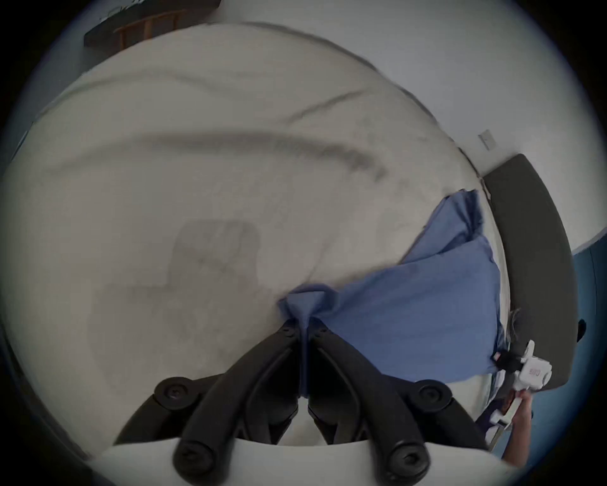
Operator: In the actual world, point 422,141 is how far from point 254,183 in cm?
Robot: 45.2 cm.
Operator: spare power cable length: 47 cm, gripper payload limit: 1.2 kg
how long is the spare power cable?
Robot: 47 cm
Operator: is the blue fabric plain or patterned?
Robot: plain, solid blue
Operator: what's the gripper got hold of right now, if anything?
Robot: It's pinching a corner of the blue cloth.
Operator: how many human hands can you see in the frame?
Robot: There is one hand visible, at the lower right.
